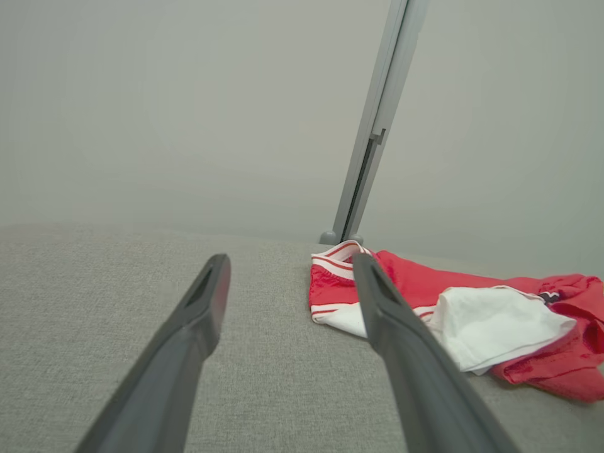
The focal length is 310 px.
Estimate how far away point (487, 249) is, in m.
0.851
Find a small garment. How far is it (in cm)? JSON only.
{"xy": [492, 324], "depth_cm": 27.0}
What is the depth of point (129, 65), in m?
0.558
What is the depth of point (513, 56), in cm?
62.7
